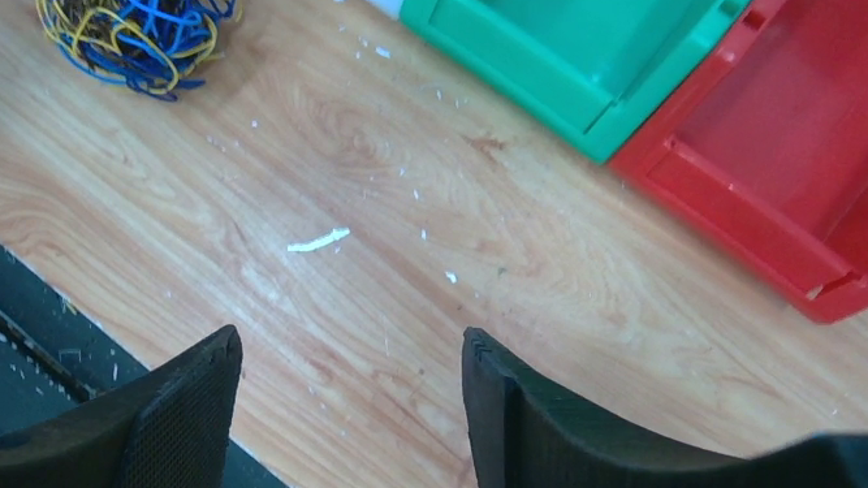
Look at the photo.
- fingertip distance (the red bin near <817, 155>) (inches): 11
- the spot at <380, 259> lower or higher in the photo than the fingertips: higher
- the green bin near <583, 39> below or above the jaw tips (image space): above
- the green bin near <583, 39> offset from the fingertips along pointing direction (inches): 8
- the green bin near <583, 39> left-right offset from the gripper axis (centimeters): 11 right
